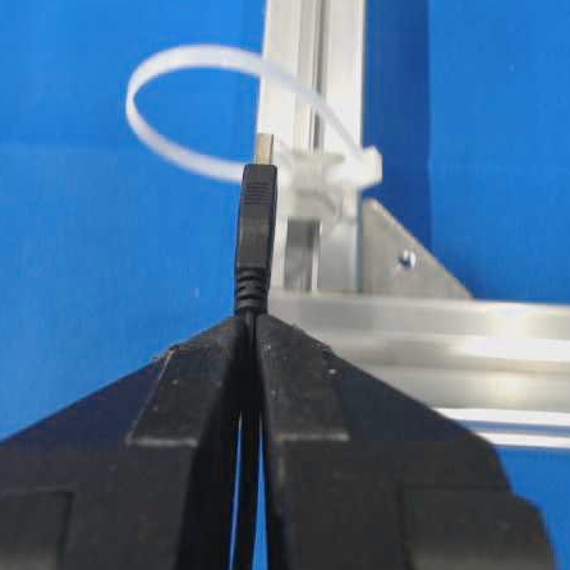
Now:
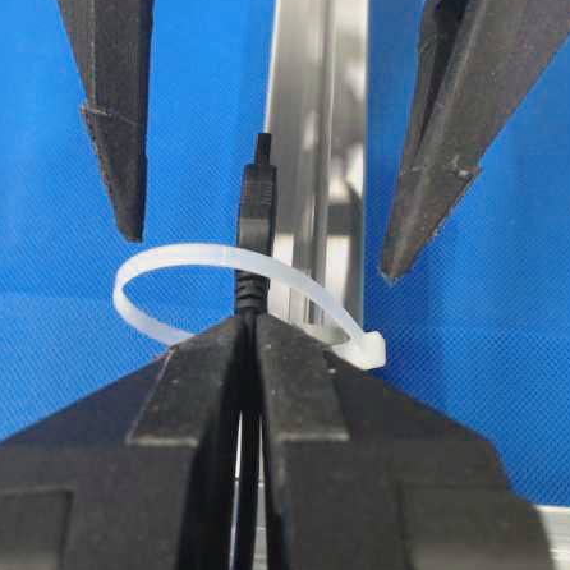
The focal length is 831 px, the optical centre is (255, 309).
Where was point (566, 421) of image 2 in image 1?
[560, 241]
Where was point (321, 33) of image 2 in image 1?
out of view
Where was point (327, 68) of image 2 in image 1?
out of view
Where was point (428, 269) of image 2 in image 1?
[428, 110]
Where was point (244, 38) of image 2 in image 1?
out of view
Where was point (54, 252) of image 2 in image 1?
[73, 109]
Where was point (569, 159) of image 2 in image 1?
[564, 3]
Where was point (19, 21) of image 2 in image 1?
out of view
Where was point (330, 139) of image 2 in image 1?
out of view
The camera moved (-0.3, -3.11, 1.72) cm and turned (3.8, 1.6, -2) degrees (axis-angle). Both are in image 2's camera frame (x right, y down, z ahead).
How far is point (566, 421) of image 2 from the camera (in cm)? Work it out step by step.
Same point in image 1: (560, 241)
Lens distortion: small
Without the rotation = (560, 241) rotated by (-3.8, -1.6, 2) degrees = (534, 307)
Parallax in y = 307 - 421 = -114 px
Pixels from centre = 307 - 309 = -2 px
Depth = (focal length * move down - pixels from centre * move ahead) / parallax = (831 * (-3.11) - (-2) * 1.72) / (-114) = (-2584.41 - (-3.44)) / (-114) = -2580.97 / (-114) = 22.6 cm
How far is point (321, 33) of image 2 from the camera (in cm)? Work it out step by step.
Same point in image 1: out of view, so can't triangulate
Depth ≈ 26.1 cm
